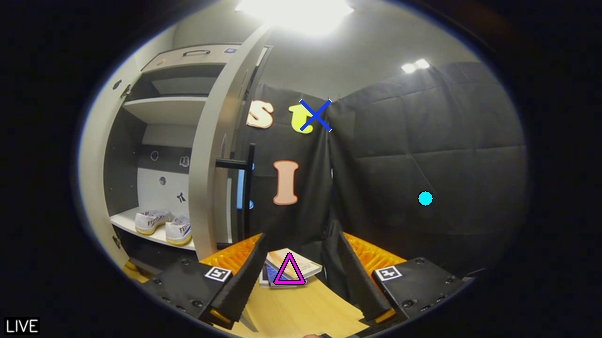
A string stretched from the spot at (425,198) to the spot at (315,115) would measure 39.5 inches.
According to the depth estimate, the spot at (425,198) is 16.0 inches from the camera.
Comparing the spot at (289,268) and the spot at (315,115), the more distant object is the spot at (315,115).
